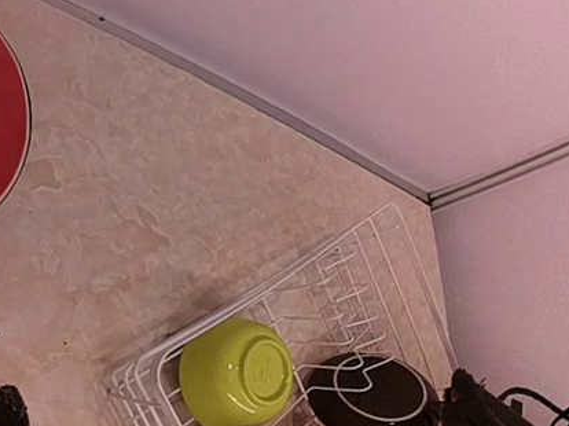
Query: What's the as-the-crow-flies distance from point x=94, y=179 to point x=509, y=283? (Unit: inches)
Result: Roughly 31.9 inches.
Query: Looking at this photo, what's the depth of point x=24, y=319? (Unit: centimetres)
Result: Estimated at 33.3 centimetres.
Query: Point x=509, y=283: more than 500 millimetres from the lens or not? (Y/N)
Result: Y.
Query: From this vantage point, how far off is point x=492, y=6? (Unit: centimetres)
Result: Estimated at 52.8 centimetres.
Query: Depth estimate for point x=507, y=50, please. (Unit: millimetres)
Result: Roughly 606 millimetres from the viewpoint.
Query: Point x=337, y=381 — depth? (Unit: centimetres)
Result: Roughly 52.0 centimetres from the viewpoint.
